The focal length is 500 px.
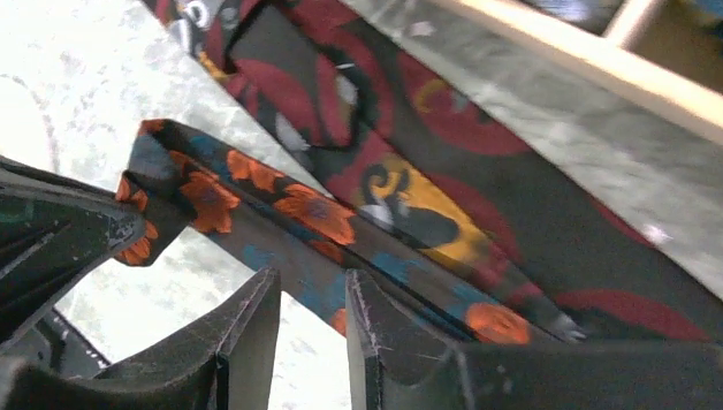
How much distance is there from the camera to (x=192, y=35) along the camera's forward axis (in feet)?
0.793

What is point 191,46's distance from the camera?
0.801 feet

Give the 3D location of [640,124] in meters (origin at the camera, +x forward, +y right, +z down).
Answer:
(0.171, 0.092, -0.026)

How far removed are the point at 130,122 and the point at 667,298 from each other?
0.884 ft

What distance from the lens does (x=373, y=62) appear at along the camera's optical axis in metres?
0.204

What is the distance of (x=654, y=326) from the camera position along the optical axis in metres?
0.168

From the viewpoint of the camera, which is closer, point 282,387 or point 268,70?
point 268,70

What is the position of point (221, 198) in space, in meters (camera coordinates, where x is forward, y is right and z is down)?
(0.241, -0.069, -0.003)

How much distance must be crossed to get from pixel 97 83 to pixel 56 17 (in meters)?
0.056

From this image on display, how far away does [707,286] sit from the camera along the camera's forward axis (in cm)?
16.6

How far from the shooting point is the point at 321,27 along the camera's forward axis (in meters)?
0.211

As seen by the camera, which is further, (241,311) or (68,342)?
(68,342)

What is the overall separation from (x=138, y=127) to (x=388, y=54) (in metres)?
0.142

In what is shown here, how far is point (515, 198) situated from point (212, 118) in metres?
0.154

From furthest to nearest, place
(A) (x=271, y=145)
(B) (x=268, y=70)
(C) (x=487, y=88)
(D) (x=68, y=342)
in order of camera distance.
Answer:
(D) (x=68, y=342), (A) (x=271, y=145), (B) (x=268, y=70), (C) (x=487, y=88)

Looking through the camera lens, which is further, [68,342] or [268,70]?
[68,342]

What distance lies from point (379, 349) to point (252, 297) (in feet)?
0.132

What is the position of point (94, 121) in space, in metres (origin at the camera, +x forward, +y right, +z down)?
(0.293, -0.162, -0.051)

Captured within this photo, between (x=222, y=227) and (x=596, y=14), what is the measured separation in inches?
7.09

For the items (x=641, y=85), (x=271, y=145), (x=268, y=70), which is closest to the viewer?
(x=641, y=85)

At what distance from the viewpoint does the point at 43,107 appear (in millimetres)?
315

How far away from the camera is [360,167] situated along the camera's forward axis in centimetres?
21.1

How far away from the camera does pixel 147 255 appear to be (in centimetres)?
21.4
